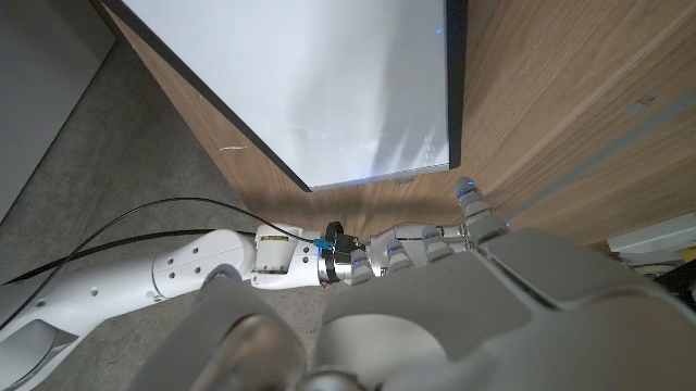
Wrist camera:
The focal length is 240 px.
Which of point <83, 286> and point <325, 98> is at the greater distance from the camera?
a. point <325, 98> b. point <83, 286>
b
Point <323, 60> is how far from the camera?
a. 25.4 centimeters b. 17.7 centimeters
b
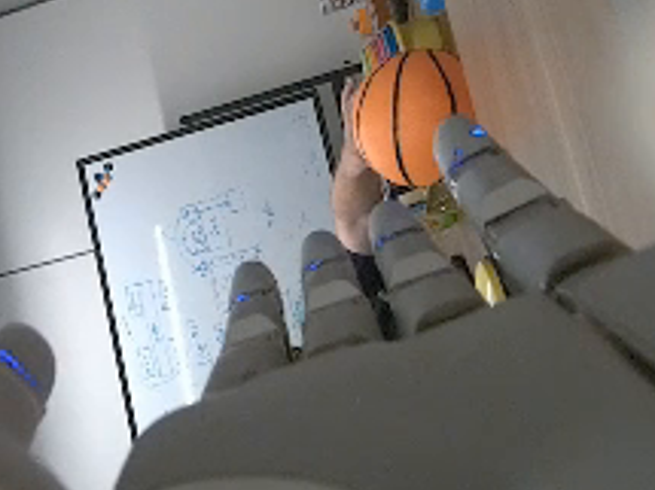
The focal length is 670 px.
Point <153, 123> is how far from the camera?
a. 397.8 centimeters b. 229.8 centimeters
b
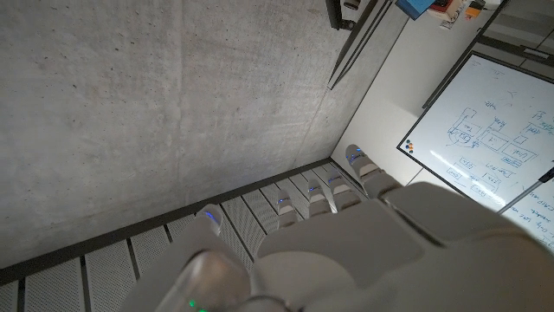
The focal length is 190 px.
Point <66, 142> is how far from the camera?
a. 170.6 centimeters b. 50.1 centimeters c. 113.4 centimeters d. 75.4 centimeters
d
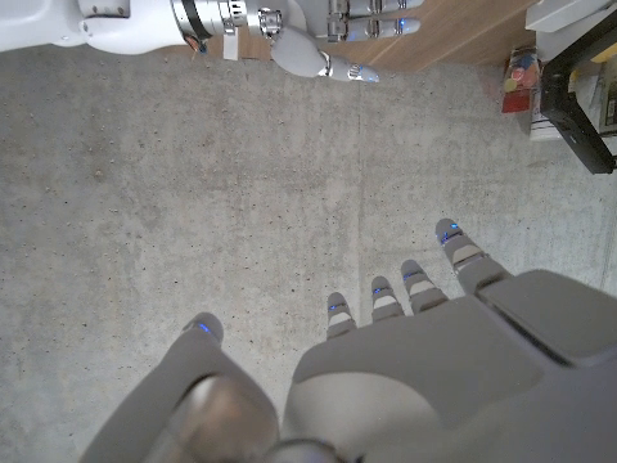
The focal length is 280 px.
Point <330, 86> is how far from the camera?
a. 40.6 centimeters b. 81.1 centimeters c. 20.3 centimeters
b
